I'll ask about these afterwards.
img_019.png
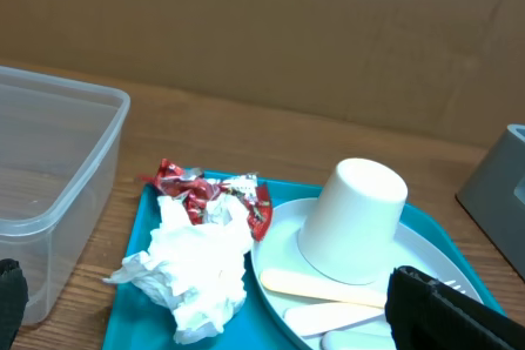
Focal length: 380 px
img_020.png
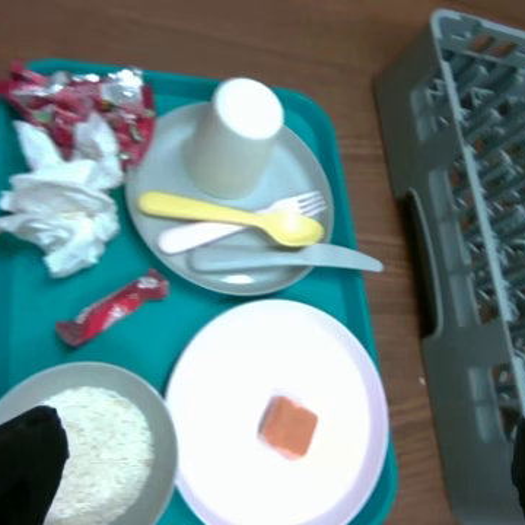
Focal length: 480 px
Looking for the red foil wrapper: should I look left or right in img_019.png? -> left
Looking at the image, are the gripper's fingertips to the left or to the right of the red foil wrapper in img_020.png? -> right
